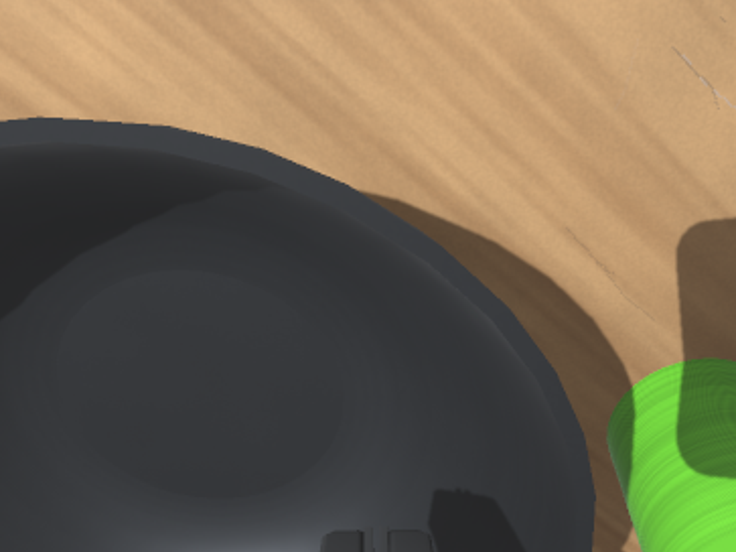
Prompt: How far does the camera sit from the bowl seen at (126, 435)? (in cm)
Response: From the lens, the bowl seen at (126, 435) is about 18.2 cm away.

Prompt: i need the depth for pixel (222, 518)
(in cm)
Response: Pixel (222, 518) sits 19.4 cm from the camera.

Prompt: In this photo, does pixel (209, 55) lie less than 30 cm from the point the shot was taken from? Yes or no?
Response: Yes.

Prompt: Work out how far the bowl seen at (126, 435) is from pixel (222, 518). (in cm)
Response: A string stretched from the bowl seen at (126, 435) to pixel (222, 518) would measure 3.2 cm.

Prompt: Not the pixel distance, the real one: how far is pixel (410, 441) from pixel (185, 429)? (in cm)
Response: From pixel (410, 441) to pixel (185, 429) it is 5.1 cm.

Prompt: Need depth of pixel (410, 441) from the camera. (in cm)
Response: Pixel (410, 441) lies at roughly 17.4 cm from the camera.

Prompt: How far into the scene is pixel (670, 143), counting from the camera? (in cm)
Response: The camera is separated from pixel (670, 143) by 15.0 cm.

